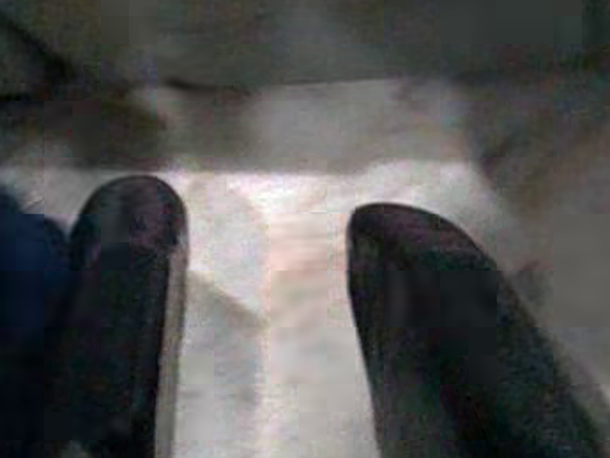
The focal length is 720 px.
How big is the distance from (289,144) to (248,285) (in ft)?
0.64

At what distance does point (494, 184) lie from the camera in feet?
2.76

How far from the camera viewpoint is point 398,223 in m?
0.09

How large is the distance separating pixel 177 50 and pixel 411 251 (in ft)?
2.62

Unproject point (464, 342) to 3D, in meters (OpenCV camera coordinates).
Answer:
(0.014, 0.010, 0.067)

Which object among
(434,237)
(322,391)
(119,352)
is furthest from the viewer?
(322,391)

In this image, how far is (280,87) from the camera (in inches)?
37.77

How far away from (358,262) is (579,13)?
0.74m

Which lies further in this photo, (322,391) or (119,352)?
(322,391)

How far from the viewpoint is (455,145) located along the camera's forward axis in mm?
865

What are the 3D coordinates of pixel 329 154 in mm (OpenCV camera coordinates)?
(29, -92, 894)

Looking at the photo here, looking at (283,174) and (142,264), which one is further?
(283,174)

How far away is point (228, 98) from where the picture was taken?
0.98 m

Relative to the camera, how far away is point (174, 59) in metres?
0.86

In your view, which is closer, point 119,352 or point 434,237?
point 119,352

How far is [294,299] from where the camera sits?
2.695ft

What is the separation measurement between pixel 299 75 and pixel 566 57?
12.02 inches

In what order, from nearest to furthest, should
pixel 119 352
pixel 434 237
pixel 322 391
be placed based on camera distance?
1. pixel 119 352
2. pixel 434 237
3. pixel 322 391

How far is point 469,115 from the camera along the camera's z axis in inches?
34.52

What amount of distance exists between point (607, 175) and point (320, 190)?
12.41 inches

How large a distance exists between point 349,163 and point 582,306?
30.1 cm

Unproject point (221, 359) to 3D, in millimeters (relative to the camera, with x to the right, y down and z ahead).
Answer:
(-96, 148, 819)

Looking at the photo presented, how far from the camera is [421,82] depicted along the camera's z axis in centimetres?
90.4
